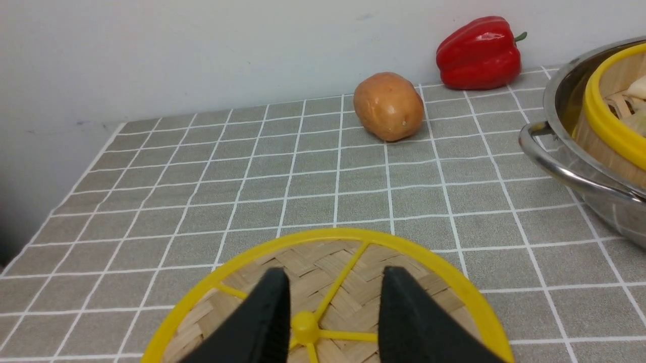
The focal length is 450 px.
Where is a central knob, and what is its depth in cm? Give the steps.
Location: (306, 329)
Opposite edges: (301, 311), (309, 342)
Size in the image = √((309 - 301)² + (342 - 311)²) = 32 px
True size ≈ 1.7 cm
Depth = focal length × true size / size in the image = 450 × 1.7 / 32 = 23.9 cm
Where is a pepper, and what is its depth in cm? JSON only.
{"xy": [478, 54], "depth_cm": 47.7}
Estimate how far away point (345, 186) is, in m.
0.410
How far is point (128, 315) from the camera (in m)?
0.329
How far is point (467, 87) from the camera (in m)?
0.503
